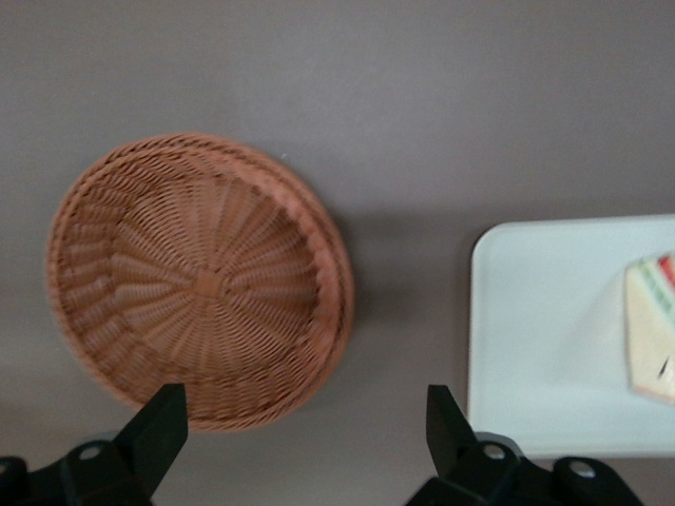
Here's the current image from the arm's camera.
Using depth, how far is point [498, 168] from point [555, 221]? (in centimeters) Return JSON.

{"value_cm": 7.9}

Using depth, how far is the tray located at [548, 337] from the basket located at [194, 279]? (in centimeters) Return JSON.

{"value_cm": 37.8}

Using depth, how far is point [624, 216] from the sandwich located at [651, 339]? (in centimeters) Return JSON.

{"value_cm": 13.6}

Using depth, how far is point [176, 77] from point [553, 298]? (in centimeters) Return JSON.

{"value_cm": 43.5}

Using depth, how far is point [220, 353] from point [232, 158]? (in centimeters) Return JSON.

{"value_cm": 21.6}

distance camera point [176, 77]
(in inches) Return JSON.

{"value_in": 15.3}

